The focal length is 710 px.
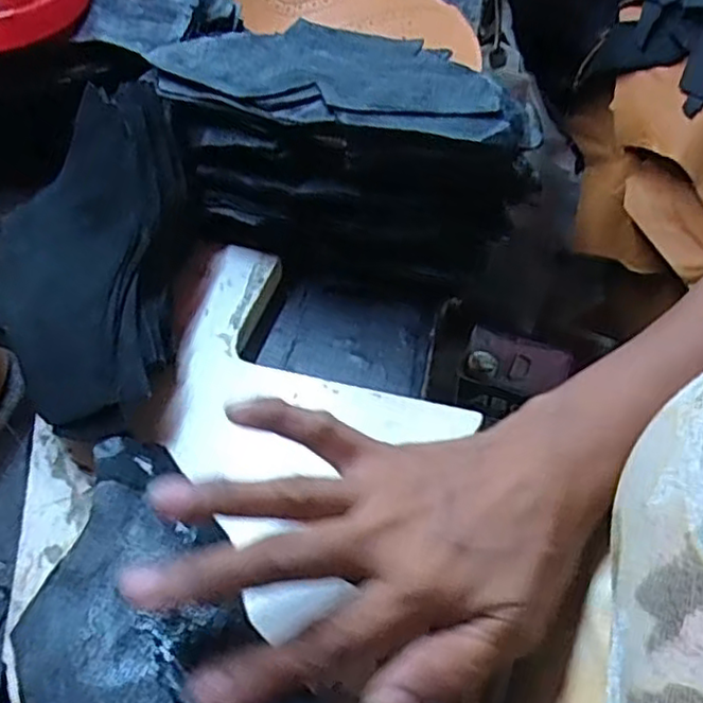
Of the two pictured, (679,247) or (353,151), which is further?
(679,247)

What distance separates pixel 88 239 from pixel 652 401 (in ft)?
0.890

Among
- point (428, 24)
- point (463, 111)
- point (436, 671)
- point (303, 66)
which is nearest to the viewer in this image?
point (436, 671)

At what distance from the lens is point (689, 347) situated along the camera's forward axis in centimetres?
30.1

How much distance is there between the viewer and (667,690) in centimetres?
17.3

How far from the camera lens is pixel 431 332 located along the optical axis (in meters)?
0.405

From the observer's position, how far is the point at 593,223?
40.55 inches

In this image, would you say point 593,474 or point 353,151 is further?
point 353,151

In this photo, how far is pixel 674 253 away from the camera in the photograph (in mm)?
918

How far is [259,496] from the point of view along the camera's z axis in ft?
0.826

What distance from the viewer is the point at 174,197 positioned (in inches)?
14.52

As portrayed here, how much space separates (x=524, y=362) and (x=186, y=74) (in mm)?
752

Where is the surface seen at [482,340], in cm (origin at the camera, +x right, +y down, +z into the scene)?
(19.9, -1.6, 106.3)

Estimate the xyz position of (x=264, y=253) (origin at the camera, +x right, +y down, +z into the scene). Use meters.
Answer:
(-0.051, -0.058, 0.419)

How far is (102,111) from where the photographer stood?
360mm

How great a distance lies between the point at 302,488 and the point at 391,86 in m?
0.214

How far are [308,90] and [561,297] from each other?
946 millimetres

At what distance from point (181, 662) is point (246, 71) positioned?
0.292 m

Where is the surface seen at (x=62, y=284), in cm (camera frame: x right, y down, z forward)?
(-13.9, -3.2, 34.4)

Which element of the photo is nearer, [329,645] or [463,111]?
[329,645]

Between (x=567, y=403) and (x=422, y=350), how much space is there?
0.116 m

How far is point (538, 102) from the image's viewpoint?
1.314 m

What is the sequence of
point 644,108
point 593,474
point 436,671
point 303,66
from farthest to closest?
point 644,108
point 303,66
point 593,474
point 436,671
